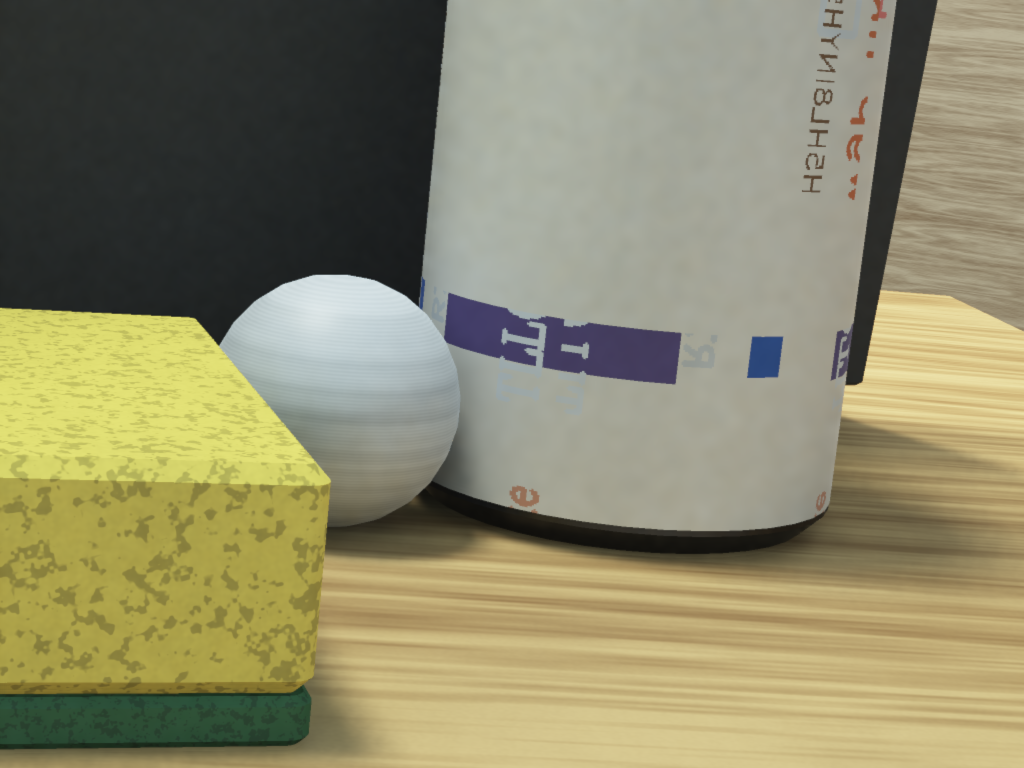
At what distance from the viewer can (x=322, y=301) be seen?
0.320 meters

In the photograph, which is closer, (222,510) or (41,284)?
(222,510)

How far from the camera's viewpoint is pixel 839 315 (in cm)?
34.3

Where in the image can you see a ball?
(353, 386)

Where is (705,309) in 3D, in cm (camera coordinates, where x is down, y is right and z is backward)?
(-1.2, 3.0, -32.6)

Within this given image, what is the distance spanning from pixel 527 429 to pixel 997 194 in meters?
2.425

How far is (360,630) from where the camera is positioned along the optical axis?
0.931 feet

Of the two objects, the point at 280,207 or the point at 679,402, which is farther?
the point at 280,207

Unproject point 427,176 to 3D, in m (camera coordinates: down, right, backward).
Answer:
(-0.039, -0.016, -0.396)

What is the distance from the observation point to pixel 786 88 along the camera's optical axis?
0.323 m

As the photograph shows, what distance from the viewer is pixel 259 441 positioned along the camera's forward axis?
24.2cm

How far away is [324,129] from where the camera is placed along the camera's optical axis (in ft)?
1.255

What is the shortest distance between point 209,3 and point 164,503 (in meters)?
0.158

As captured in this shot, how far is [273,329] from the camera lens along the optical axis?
0.318 meters

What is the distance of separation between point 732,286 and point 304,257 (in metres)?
0.096

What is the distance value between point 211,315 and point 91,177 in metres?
0.035

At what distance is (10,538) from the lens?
22.4 centimetres

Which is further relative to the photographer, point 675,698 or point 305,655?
point 675,698
